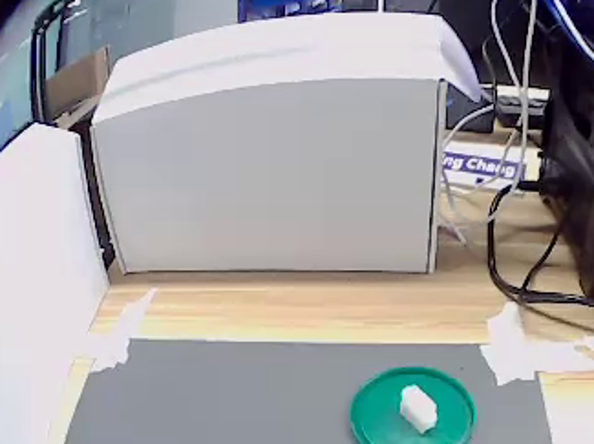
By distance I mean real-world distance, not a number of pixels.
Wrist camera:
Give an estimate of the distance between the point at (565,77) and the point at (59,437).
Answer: 59.7 cm
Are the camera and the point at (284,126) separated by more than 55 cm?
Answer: No
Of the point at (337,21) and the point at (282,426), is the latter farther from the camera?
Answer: No
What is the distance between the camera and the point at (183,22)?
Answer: 437.2 cm
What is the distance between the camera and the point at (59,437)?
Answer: 35.3 cm
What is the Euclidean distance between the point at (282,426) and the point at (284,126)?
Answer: 23.2 cm
